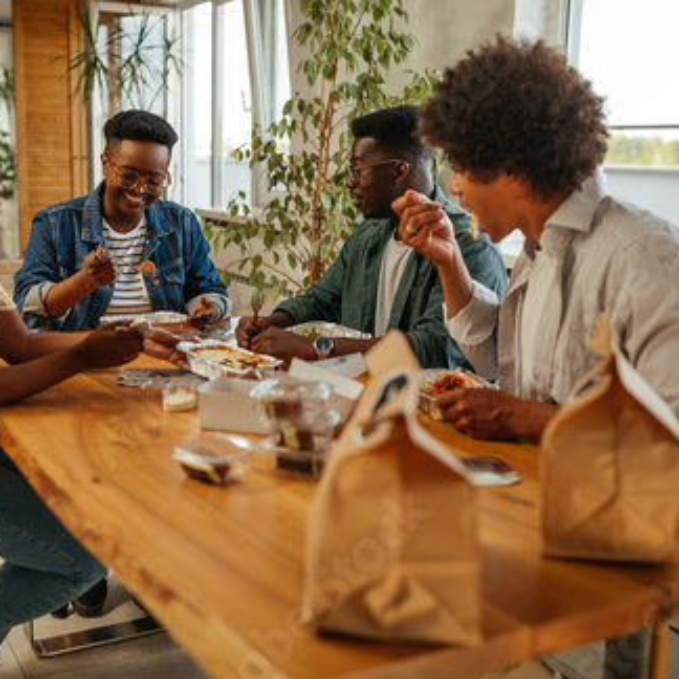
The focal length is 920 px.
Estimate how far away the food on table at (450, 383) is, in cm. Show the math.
Edge pixels: (421, 386), (493, 386)
Physical size: about 13.6 cm
Apparent size = 493 - 421 = 72 px
Distance = focal length * physical size / apparent size = 920 * 13.6 / 72 = 173.8 cm
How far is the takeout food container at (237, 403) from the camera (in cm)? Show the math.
Edge pixels: (197, 410), (263, 410)
Physical size: about 11.3 cm
Apparent size = 263 - 197 = 66 px
Distance = focal length * physical size / apparent size = 920 * 11.3 / 66 = 157.5 cm
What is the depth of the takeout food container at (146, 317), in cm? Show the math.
Edge pixels: (100, 321), (187, 316)
Physical size: about 25.0 cm
Apparent size = sqrt((187 - 100)^2 + (321 - 316)^2) = 87 px
Distance = focal length * physical size / apparent size = 920 * 25.0 / 87 = 264.4 cm
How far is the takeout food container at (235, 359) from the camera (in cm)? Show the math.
Edge pixels: (187, 362), (280, 360)
Physical size: about 20.3 cm
Apparent size = sqrt((280 - 187)^2 + (362 - 360)^2) = 93 px
Distance = focal length * physical size / apparent size = 920 * 20.3 / 93 = 200.8 cm
